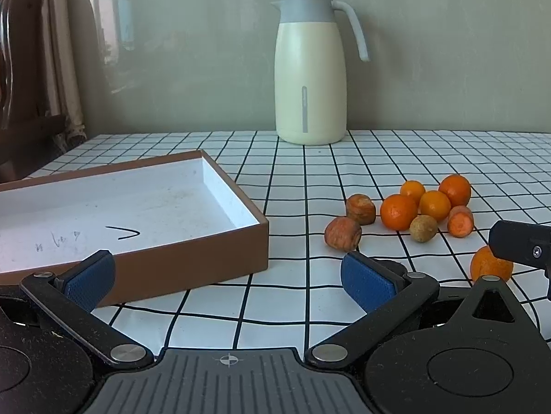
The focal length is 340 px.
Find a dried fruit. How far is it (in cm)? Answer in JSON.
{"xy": [422, 227], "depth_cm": 28.3}
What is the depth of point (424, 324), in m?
0.08
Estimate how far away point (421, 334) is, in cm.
6.1
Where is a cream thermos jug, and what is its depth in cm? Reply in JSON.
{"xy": [310, 55], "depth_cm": 54.2}
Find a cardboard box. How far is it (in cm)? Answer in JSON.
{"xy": [177, 223], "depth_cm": 36.5}
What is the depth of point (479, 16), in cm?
55.1
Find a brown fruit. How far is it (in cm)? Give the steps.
Location: (343, 234)
Opposite edges: (336, 249), (350, 218)
Size in the image = √((350 − 336)² + (249 − 218)²) = 34 px
True size ≈ 3.0 cm
Distance = focal length × true size / size in the image = 340 × 3.0 / 34 = 30.0 cm
